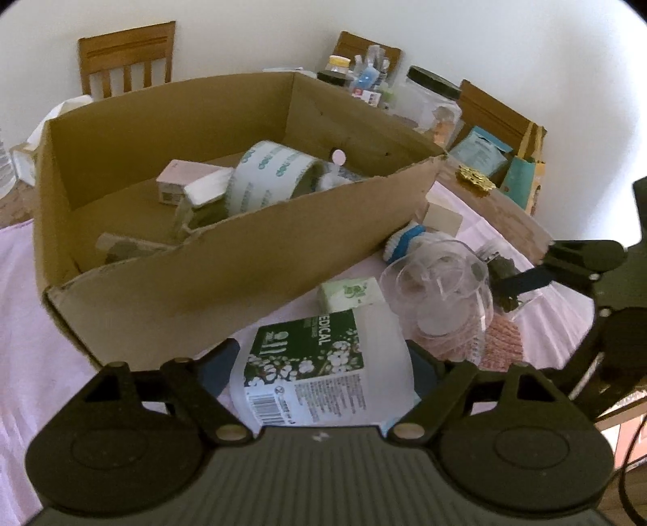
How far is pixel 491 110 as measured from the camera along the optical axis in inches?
32.92

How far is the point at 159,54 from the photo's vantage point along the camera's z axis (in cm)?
78.4

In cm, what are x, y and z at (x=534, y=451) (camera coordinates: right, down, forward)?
(4.6, 3.8, 4.4)

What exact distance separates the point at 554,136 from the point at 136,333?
1200 mm

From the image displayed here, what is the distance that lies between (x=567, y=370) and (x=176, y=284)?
199mm

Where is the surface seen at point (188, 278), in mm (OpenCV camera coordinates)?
(-56, 3, 119)

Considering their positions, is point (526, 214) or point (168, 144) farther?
point (526, 214)

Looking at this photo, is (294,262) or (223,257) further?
(294,262)

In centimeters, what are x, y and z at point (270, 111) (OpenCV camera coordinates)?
(-6.1, -19.6, 32.7)

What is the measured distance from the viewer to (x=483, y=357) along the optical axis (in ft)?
0.63

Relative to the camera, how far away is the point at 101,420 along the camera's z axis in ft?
0.17

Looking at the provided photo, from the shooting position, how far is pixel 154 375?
8.1 cm

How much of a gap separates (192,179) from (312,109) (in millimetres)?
165

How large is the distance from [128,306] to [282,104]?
12.52 inches

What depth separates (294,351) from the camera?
0.447 feet

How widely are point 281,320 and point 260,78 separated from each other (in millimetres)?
264

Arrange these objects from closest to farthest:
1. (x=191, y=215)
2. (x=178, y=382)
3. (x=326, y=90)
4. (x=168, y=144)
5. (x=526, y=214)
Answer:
(x=178, y=382), (x=191, y=215), (x=168, y=144), (x=326, y=90), (x=526, y=214)

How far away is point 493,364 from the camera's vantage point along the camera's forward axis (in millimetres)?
191

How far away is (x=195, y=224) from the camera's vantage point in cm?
21.0

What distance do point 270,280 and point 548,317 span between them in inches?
12.63

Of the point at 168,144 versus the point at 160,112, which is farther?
the point at 168,144

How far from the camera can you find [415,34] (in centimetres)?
93.6

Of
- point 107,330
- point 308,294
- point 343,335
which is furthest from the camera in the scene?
point 308,294
